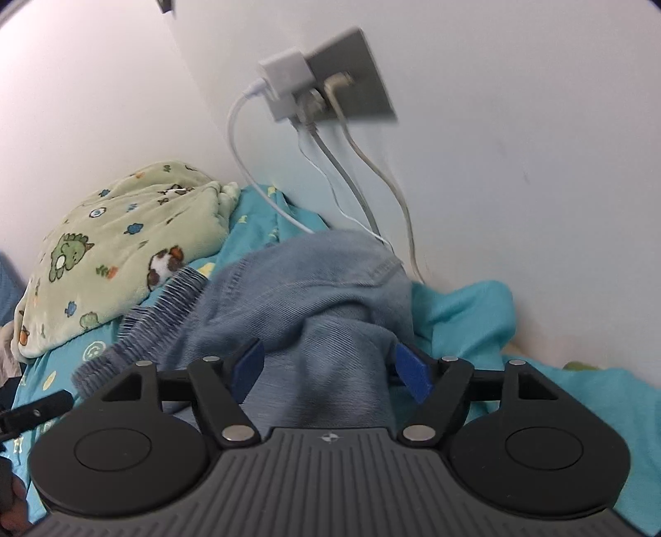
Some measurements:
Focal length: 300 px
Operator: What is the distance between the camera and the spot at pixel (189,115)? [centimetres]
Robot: 110.0 cm from the camera.
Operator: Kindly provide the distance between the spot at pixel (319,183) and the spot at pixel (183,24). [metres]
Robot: About 0.786 m apart.
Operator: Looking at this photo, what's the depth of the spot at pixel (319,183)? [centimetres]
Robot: About 50.5 cm.
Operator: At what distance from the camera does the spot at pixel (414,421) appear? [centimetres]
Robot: Looks like 6.1 cm.
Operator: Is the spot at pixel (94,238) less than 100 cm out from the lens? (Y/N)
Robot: Y
